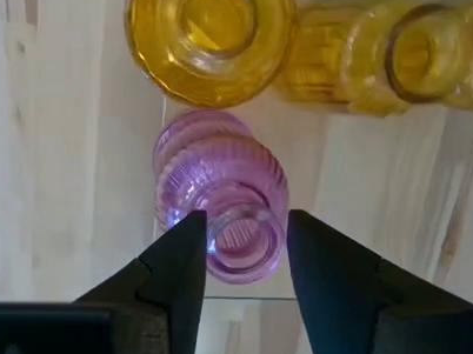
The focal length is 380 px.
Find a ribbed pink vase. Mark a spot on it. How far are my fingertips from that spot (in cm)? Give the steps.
Where the fingertips would meet: at (253, 228), depth ≈ 11.0 cm
Ribbed pink vase: at (218, 171), depth ≈ 14.4 cm
Forward = object depth − fingertip depth = 14.4 − 11.0 = 3.4 cm
Right of the fingertips ≈ -1.0 cm
Down from the fingertips ≈ -1.6 cm
Straight-line distance = √(forward² + right² + down²) = √(3.4² + (-1.0)² + (-1.6)²) = 3.9 cm
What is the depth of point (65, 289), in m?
0.309
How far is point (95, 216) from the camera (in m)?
0.297
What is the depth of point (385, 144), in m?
0.265
